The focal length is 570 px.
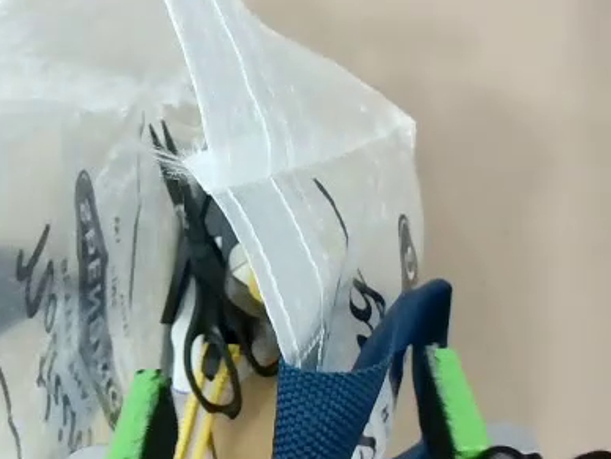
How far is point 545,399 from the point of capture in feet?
1.229

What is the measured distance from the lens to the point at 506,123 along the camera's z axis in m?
0.362

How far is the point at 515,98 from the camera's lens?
35.9cm

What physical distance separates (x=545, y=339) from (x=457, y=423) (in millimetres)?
291

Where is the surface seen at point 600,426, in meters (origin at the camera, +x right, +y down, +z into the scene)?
(0.222, 0.141, 0.369)

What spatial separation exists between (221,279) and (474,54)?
0.221 meters

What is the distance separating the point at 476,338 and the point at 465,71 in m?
0.179

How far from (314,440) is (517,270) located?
0.285 meters

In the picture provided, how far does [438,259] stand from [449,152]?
0.072 meters

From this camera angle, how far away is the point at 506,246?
0.370 meters

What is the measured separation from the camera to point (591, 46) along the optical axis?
0.344m

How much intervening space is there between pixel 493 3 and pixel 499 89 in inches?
2.30

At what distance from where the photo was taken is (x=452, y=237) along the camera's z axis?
377 mm

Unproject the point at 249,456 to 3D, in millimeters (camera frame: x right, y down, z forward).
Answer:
(-36, 153, 365)

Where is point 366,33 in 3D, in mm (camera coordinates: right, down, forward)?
(43, -132, 372)

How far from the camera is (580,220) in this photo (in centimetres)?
35.9

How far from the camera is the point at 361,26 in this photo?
37.2cm

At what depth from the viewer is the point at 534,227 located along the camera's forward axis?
0.365 m
